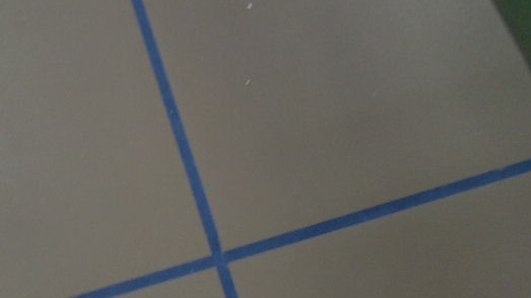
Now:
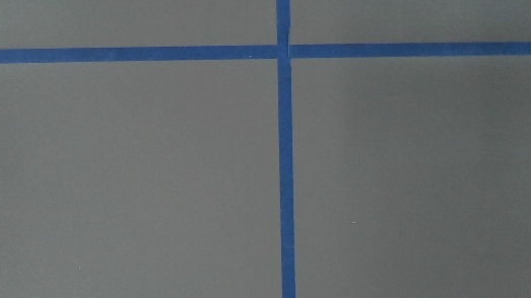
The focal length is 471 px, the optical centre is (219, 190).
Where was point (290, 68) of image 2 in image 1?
[229, 271]
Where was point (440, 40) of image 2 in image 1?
[352, 210]
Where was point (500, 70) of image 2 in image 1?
[415, 221]
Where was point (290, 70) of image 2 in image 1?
[229, 273]
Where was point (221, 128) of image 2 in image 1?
out of view
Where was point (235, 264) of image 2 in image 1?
out of view
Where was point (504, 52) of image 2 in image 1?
[413, 204]
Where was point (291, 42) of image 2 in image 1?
[224, 249]
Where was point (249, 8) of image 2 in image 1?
[180, 231]
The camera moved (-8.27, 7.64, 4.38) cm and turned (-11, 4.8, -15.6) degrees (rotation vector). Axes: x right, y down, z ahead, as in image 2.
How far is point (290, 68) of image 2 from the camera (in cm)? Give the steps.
Match in image 1: (229, 271)
Lens distortion: small
With the camera's turn undone = (229, 271) rotated by (11, -4.8, 15.6) degrees = (180, 175)
Disparity in x = 180 − 290 = -110 px
Pixels from centre = 180 − 219 = -39 px
Depth = (focal length × move right − pixels from centre × move ahead) / disparity = (471 × (-8.27) − (-39) × 4.38) / (-110) = (-3895.17 − (-170.82)) / (-110) = -3724.35 / (-110) = 33.9 cm
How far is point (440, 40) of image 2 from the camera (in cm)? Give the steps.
Match in image 1: (352, 210)
Lens distortion: small
With the camera's turn undone = (352, 210) rotated by (11, -4.8, 15.6) degrees = (313, 150)
Disparity in x = 313 − 440 = -127 px
Pixels from centre = 313 − 219 = 94 px
Depth = (focal length × move right − pixels from centre × move ahead) / disparity = (471 × (-8.27) − 94 × 4.38) / (-127) = (-3895.17 − 411.72) / (-127) = -4306.89 / (-127) = 33.9 cm
